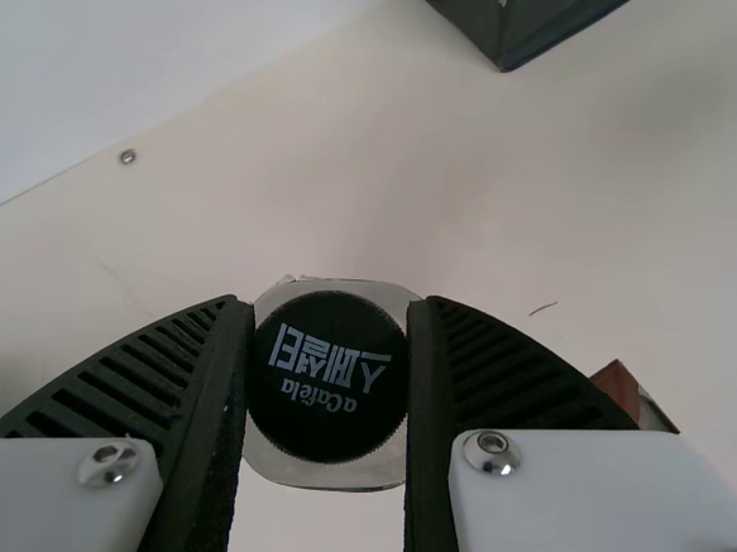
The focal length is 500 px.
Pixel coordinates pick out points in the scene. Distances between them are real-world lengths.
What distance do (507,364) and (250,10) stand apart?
40.5cm

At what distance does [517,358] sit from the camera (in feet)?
0.319

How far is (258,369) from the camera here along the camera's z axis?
0.113 metres

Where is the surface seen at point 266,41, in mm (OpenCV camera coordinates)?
(-91, -209, 430)

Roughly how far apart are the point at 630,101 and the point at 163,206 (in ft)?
1.332

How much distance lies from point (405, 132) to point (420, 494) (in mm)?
381

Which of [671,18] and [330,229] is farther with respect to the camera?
[671,18]

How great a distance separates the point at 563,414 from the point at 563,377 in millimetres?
10

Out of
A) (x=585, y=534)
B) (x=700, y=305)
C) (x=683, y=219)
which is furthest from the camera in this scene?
(x=683, y=219)

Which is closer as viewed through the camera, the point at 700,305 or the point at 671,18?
the point at 700,305

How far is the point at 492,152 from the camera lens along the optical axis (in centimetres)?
40.8

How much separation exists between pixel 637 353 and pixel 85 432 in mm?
356

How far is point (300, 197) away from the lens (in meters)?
0.399

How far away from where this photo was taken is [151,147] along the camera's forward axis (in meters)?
0.422

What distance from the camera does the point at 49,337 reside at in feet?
1.197

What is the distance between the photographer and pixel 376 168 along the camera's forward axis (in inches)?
15.99

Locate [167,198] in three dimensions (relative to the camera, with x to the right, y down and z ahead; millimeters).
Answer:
(-166, -64, 403)

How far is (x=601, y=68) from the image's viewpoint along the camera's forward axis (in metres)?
0.435

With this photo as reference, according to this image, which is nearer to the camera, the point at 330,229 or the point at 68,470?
the point at 68,470

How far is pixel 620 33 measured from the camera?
448mm

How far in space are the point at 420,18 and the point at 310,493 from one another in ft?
1.383

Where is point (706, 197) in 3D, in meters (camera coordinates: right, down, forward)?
(0.266, -0.062, 0.385)

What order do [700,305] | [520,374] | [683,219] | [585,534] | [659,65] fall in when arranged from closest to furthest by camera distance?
[585,534] → [520,374] → [700,305] → [683,219] → [659,65]
